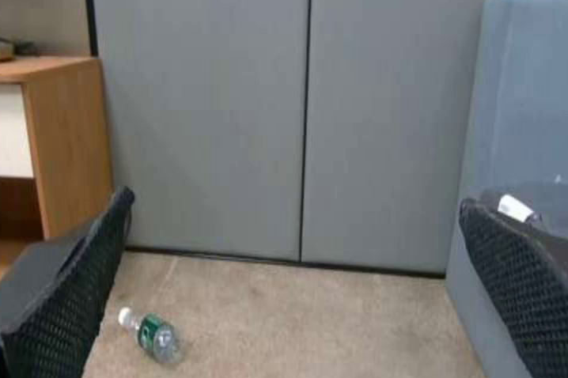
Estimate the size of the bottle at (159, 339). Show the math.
Actual size ≈ 15.6 cm
Opposite edges: (126, 306), (178, 358)
Apparent size = √((178 - 126)² + (358 - 306)²) = 74 px
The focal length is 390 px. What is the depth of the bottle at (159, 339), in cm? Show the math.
Depth = focal length × actual size / apparent size = 390 × 15.6 / 74 = 82.2 cm
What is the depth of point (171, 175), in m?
1.06
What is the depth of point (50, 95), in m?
0.79
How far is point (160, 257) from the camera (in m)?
1.11
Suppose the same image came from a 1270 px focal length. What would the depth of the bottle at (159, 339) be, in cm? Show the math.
Depth = focal length × actual size / apparent size = 1270 × 15.6 / 74 = 267.7 cm
